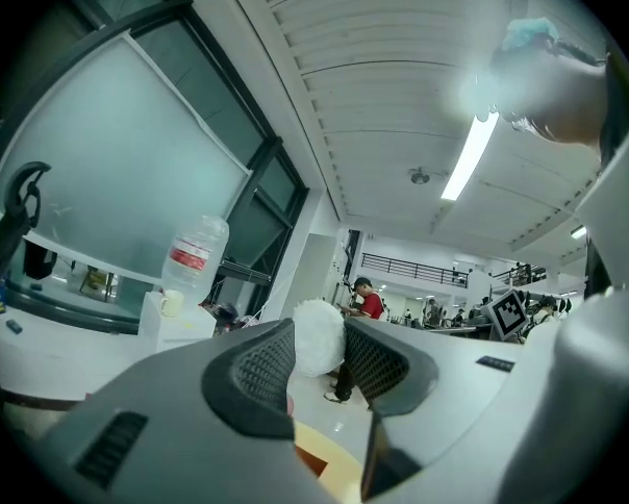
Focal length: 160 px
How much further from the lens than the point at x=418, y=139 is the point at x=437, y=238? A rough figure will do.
4 ft.
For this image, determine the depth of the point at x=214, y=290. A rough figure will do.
6 ft.
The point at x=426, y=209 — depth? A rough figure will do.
8 ft.
